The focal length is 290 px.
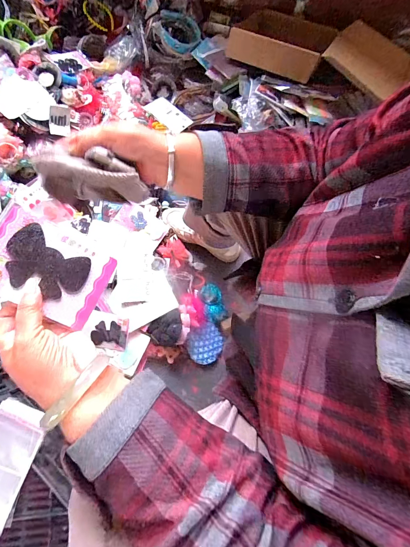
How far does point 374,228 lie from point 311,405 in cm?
13.4

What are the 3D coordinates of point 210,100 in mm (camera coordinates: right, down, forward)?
(16, -606, 890)

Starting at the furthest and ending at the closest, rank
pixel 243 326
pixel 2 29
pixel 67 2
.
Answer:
1. pixel 67 2
2. pixel 2 29
3. pixel 243 326

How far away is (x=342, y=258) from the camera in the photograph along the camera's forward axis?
0.234 metres

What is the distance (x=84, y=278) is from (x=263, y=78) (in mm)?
842

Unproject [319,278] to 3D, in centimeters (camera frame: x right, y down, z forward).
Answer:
(8.8, -0.3, 25.4)

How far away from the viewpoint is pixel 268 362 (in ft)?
0.964

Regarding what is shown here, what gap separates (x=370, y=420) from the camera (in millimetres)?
201

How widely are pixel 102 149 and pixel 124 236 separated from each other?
1.531 feet

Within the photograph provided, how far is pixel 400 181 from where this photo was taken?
22.6 centimetres

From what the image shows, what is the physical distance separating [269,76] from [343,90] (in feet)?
0.727

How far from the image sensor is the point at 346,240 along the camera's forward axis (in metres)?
0.228

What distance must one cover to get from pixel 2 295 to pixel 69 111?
70.5cm

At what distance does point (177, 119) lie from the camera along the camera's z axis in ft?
2.707

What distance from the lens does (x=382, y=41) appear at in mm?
923

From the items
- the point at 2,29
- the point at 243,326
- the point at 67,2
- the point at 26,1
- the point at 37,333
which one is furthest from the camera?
the point at 67,2

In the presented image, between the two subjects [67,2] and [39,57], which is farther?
[67,2]

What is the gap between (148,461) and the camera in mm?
261

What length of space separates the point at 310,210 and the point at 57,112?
762 millimetres

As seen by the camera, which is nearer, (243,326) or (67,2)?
(243,326)

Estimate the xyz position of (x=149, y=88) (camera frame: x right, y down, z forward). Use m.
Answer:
(-0.211, -0.701, 0.924)

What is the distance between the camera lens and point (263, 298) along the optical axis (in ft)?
0.996

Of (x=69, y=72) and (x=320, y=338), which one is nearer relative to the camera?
(x=320, y=338)
